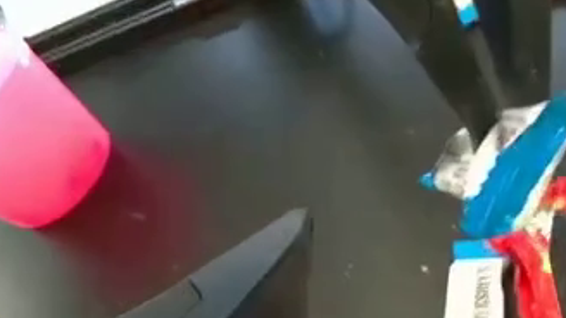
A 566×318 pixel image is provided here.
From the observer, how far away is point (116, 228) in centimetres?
46.1

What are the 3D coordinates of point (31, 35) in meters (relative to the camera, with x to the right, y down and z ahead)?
(-0.283, -0.142, 0.687)

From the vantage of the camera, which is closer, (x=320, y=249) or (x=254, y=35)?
(x=320, y=249)

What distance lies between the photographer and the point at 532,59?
12.8cm

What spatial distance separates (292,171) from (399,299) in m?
0.131

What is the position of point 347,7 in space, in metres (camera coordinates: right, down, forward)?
(0.057, -0.130, 0.477)

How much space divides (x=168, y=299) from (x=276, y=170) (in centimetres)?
33.4

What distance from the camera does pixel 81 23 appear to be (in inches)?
26.36

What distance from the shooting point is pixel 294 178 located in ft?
1.294

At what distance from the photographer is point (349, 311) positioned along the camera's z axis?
314 mm

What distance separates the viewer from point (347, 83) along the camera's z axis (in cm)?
42.2

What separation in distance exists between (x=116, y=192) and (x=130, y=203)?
0.079 feet

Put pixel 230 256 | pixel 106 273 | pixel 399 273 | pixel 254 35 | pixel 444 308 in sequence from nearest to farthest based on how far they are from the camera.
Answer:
pixel 230 256 → pixel 444 308 → pixel 399 273 → pixel 106 273 → pixel 254 35

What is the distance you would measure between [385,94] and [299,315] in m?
0.319

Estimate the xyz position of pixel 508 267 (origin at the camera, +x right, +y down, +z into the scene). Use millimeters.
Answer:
(115, 55, 272)

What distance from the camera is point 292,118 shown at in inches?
16.99

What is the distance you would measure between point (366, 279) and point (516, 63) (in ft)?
0.694

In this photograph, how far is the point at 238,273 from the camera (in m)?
0.080

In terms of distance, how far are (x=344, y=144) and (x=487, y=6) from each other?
250mm

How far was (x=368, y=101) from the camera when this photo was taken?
0.400 meters

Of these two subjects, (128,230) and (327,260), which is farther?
(128,230)

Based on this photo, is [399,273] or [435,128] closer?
[399,273]

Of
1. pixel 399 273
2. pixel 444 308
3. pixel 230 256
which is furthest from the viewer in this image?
pixel 399 273
